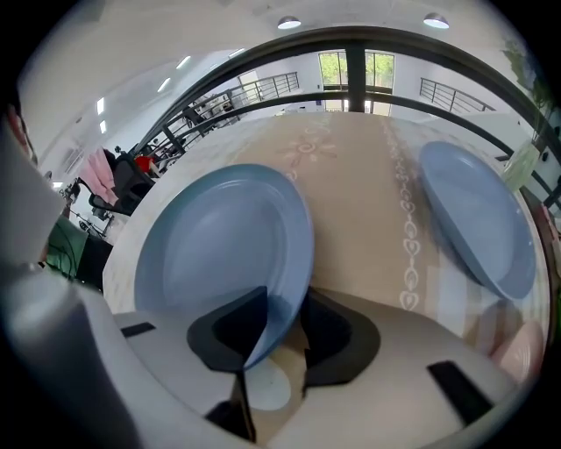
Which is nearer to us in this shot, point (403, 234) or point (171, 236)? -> point (403, 234)
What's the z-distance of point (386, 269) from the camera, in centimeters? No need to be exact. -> 10 cm
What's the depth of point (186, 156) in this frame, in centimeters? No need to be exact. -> 44 cm
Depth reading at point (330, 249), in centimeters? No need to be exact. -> 12 cm
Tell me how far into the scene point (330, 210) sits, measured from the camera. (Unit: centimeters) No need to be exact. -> 14 cm
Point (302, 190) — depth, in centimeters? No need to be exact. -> 17 cm
